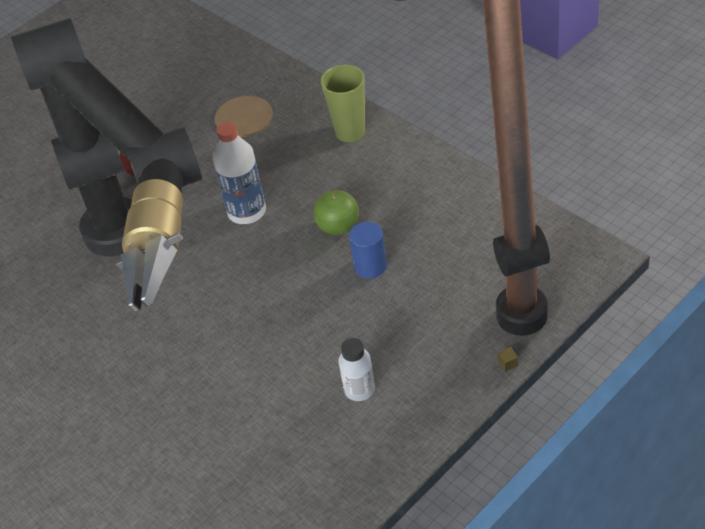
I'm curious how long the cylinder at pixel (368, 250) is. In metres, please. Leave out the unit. 0.08
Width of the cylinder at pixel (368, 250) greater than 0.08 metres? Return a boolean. false
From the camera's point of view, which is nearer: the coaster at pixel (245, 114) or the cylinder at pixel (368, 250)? cylinder
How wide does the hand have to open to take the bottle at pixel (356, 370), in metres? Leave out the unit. 0.04
